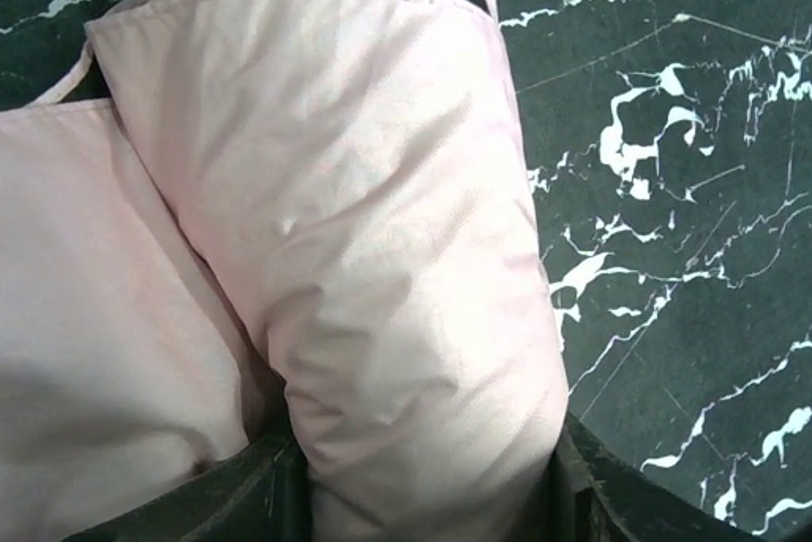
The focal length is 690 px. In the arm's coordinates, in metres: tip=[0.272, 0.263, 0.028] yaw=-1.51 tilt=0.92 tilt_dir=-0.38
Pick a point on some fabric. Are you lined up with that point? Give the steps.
Fabric: at (93, 263)
Spot straight below the gripper: (434, 418)
Gap right in the picture ≈ -0.064 m
Gap up in the picture ≈ 0.033 m
Picture right, in the arm's axes = (cos(yaw), sin(yaw)) = (cos(-1.51), sin(-1.51)) = (0.061, -0.998)
Picture up, in the arm's axes = (-sin(yaw), cos(yaw)) = (0.998, 0.061)
Move = gap right × picture right + gap up × picture up = -0.064 × (0.061, -0.998) + 0.033 × (0.998, 0.061) = (0.029, 0.066) m
New position = tip + move = (0.272, 0.263) + (0.029, 0.066) = (0.301, 0.329) m
Length of the move = √(0.029² + 0.066²) = 0.072 m
Lined up (within 0.02 m)? 0.072 ≥ 0.02, so no
